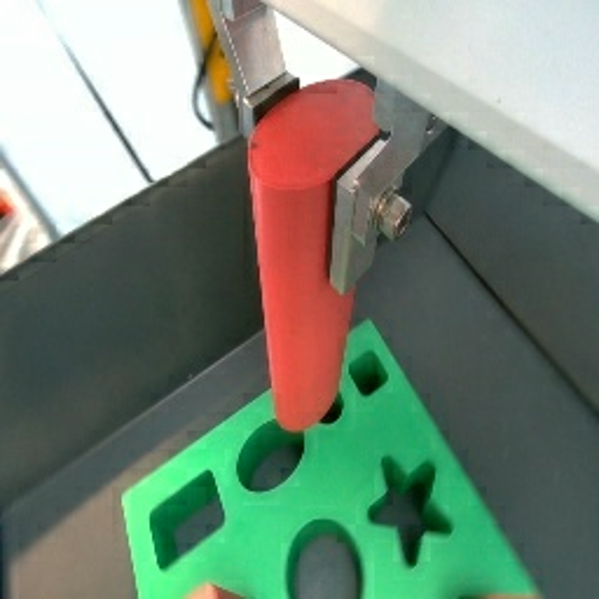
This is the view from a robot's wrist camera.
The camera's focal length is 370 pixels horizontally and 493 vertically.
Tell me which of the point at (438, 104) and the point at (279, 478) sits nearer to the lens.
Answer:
point at (438, 104)
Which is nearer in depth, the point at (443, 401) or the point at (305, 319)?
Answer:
point at (305, 319)
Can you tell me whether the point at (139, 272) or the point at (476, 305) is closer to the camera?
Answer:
point at (139, 272)
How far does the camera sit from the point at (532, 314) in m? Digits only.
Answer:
0.344
